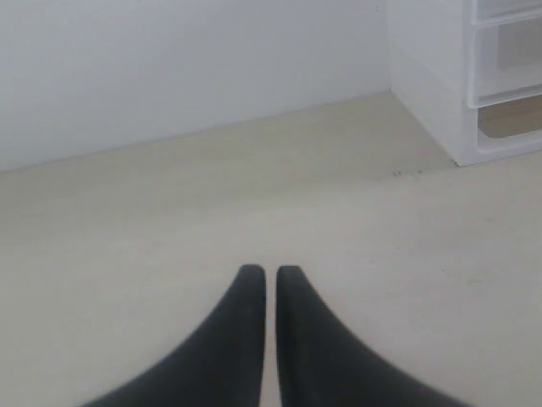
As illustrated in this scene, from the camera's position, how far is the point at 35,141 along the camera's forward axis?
0.560 m

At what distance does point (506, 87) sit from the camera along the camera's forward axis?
0.374 m

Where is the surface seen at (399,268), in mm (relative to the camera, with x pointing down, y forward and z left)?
(42, 307, -83)

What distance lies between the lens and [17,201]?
518 millimetres

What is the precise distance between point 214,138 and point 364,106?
172mm

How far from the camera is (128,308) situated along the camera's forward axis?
33.3 centimetres

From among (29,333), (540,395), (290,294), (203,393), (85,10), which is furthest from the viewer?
(85,10)

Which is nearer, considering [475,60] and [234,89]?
[475,60]

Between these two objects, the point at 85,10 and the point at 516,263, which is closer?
the point at 516,263

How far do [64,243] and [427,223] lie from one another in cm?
30.6

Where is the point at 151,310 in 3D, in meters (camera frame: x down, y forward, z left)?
(0.072, 0.326, 0.081)

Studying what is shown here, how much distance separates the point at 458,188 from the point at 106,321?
10.76 inches

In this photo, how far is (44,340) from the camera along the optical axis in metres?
0.325

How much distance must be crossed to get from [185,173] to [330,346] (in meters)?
0.422

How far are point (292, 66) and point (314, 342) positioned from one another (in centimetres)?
48.0

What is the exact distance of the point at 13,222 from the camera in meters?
0.479

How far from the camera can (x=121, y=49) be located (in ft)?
1.652

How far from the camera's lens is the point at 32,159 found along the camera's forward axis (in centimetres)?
57.3

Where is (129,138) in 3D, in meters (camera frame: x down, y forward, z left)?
(-0.077, 0.564, 0.168)

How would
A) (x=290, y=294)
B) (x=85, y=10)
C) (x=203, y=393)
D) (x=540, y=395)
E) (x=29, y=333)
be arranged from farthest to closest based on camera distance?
(x=85, y=10) > (x=29, y=333) > (x=540, y=395) > (x=290, y=294) > (x=203, y=393)

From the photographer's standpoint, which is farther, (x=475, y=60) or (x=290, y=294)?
(x=475, y=60)

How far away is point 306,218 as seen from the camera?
373 millimetres

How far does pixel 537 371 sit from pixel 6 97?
0.550 metres
